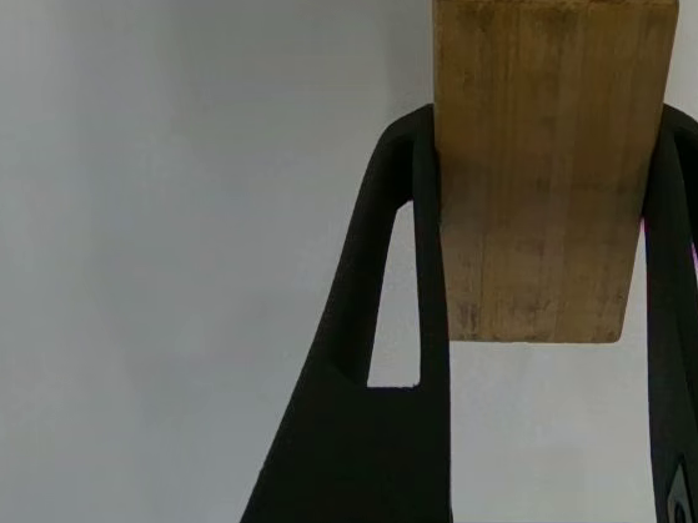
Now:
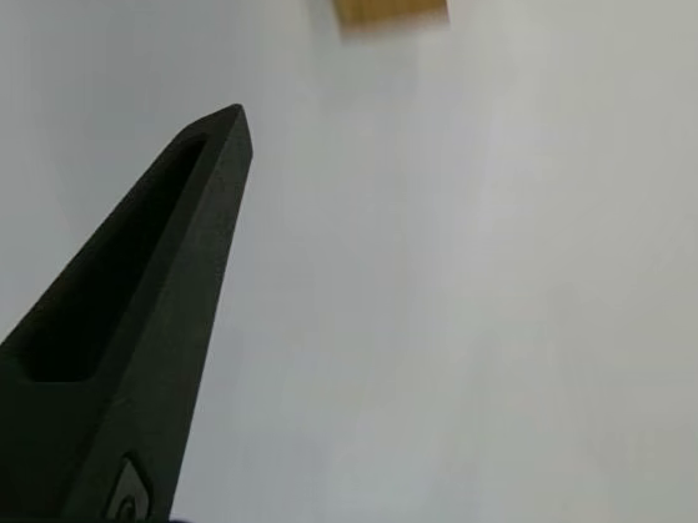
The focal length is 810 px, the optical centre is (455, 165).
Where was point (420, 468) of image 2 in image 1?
out of view
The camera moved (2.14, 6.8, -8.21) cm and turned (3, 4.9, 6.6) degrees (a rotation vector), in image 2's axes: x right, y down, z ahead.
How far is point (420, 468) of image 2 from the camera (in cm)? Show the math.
Same point in image 1: out of view, so can't triangulate
Depth ≈ 41.1 cm
